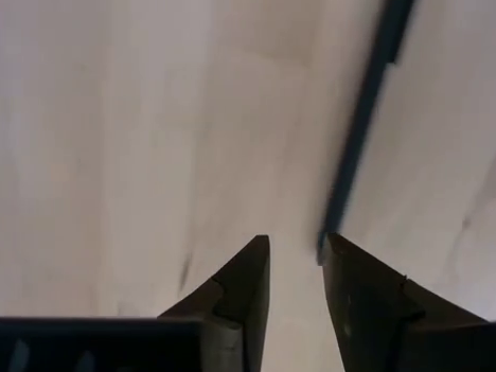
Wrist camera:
Projected onto the approach axis, the distance from the fingertips to the slim black pen @ column 365, row 112 comes to 7 cm.
In this image, the slim black pen @ column 365, row 112 sits on the gripper's right.
